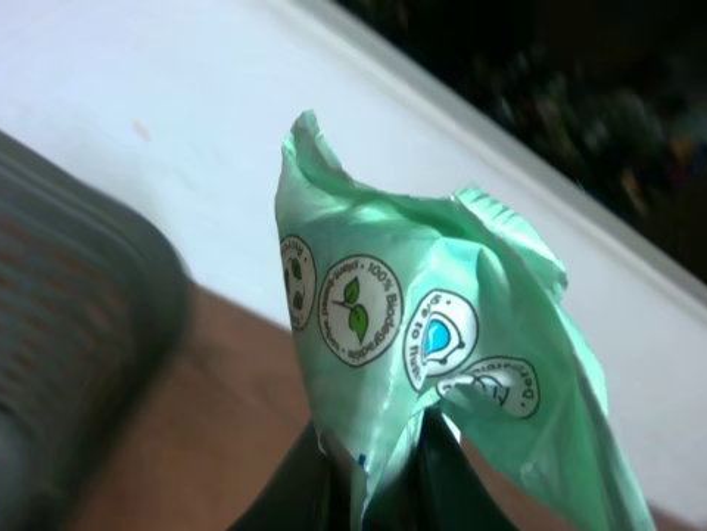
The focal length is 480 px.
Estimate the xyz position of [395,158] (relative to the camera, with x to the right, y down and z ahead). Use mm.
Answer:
(44, -113, 505)

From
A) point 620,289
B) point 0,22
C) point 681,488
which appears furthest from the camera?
point 681,488

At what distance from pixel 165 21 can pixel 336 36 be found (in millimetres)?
154

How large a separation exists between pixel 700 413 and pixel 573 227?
48.2 centimetres

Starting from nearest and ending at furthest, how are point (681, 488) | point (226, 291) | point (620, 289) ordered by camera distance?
point (620, 289), point (226, 291), point (681, 488)

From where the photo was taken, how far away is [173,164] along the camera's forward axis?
0.527 metres

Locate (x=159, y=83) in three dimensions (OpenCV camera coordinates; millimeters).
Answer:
(-189, -178, 470)

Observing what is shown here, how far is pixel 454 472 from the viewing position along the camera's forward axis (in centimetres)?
6.7

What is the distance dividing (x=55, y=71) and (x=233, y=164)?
0.187 m

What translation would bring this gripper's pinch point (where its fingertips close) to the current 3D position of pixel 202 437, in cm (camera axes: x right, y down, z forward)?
(-16.5, 15.2, 42.6)

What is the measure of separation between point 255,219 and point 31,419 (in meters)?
0.295

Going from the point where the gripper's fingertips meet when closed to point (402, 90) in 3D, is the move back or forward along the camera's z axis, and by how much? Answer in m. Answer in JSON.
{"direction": "forward", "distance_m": 0.377}

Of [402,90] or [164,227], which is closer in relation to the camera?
[402,90]

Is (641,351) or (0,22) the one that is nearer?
(0,22)

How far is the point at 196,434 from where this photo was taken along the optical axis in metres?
0.518

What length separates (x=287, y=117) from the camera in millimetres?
486

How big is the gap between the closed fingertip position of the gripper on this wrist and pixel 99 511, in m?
0.441

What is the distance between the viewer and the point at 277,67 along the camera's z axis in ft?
1.493

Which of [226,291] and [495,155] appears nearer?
[495,155]

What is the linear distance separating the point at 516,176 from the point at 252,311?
1.275 ft

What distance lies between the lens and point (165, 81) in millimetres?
468

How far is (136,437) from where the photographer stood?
0.482 meters

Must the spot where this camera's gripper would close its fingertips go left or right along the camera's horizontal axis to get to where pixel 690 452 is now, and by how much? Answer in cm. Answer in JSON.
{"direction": "right", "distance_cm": 60.8}

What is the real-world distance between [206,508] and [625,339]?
56.8 cm

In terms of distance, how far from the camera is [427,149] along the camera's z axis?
0.496 meters

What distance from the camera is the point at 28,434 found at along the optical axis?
43.3 cm

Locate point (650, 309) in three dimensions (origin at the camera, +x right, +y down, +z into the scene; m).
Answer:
(0.384, 0.056, 0.606)
